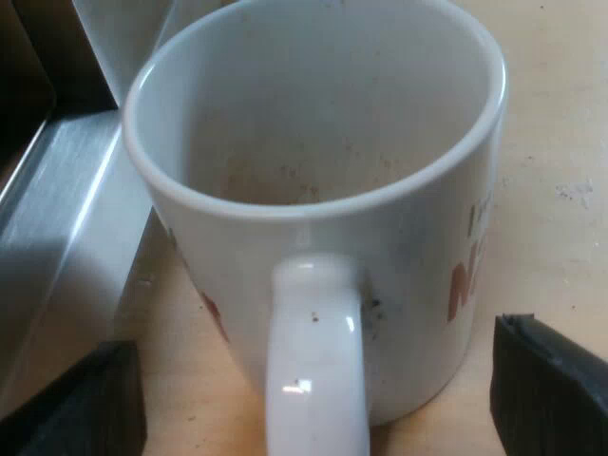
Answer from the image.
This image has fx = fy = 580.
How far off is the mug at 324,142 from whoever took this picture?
Looks like 17.9 centimetres.

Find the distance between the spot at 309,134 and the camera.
Depth: 17.6 centimetres.

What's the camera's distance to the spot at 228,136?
Around 16.1 centimetres.

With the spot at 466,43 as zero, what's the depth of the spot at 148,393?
Roughly 5.5 centimetres farther from the camera.

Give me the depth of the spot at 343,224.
It's 10.6 centimetres away.

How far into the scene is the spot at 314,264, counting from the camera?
10.9 centimetres, roughly.

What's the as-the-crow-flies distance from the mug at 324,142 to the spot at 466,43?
Close to 5.7 centimetres.

